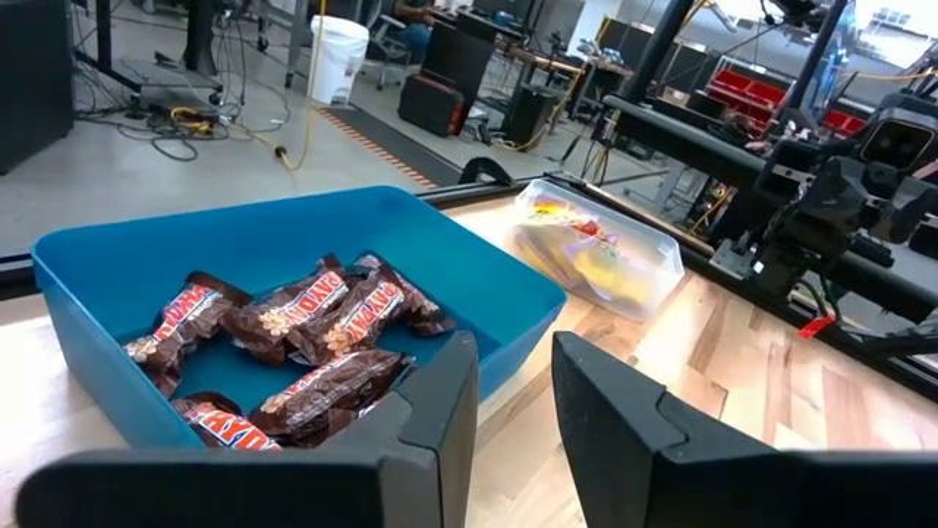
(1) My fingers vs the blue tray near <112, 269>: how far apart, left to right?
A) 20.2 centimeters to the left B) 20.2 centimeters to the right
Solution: A
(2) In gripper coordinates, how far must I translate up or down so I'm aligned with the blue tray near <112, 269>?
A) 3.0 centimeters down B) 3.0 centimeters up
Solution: A
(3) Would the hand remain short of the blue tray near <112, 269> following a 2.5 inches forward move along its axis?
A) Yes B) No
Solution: A
